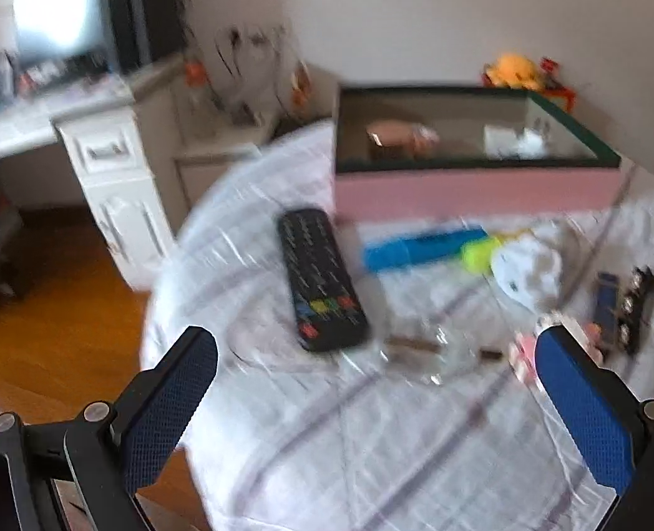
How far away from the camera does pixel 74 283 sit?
4.451 ft

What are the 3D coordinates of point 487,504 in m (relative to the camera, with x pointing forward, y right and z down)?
(0.146, 0.071, 0.117)

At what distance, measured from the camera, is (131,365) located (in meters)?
1.071

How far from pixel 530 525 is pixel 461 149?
0.392 metres

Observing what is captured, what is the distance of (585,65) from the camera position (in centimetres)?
116.9

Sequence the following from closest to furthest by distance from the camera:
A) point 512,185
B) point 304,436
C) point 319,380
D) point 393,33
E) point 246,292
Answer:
point 304,436
point 319,380
point 246,292
point 512,185
point 393,33

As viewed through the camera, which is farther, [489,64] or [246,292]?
[489,64]

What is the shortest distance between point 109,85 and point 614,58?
6.302ft

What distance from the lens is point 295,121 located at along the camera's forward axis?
1.344 metres

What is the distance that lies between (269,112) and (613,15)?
4.940 feet

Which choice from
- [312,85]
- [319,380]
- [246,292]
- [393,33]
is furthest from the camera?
[312,85]

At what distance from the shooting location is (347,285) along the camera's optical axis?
0.846 ft

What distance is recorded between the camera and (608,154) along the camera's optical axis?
293 millimetres

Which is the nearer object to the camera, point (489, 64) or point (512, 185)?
point (512, 185)

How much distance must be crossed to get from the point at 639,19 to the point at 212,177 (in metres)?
1.878

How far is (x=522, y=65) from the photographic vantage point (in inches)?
41.62

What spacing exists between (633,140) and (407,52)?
1.231 metres

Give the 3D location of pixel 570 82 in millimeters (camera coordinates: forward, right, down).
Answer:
(1230, 1005, -743)

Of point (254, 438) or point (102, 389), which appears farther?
point (102, 389)

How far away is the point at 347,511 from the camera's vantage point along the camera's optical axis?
15.9 cm

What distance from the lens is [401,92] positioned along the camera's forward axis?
1.522 feet

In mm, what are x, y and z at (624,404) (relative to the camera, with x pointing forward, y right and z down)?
(62, 64, 34)

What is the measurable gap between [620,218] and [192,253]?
1.314 feet
